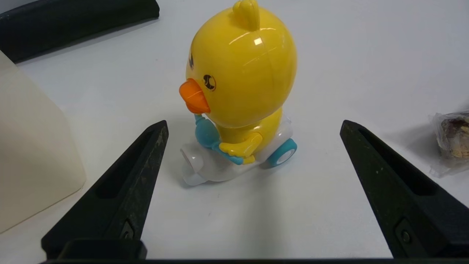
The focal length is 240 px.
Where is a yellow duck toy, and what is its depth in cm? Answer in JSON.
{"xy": [242, 63], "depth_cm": 9.7}
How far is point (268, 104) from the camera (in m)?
0.11
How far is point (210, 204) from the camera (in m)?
0.18
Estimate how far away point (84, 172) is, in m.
0.19
